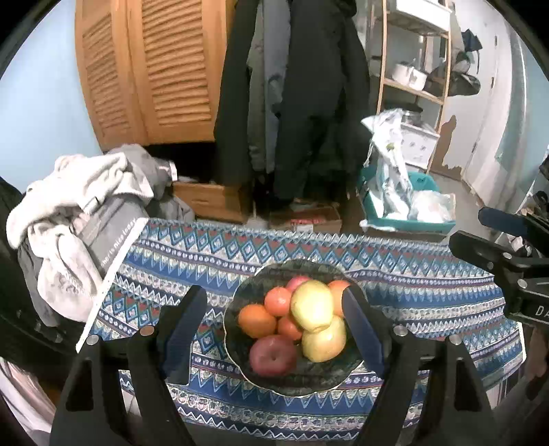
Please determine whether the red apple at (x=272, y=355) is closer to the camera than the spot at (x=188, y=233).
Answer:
yes
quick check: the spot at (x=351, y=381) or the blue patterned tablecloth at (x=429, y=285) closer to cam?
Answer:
the spot at (x=351, y=381)
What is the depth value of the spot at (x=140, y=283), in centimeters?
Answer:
38.3 cm
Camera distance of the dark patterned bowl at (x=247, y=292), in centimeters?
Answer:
36.3 cm
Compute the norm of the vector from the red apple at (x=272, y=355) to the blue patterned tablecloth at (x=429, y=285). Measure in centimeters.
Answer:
38.6 cm
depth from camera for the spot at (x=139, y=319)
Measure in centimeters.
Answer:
33.3 cm
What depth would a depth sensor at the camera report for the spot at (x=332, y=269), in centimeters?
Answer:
36.6 cm
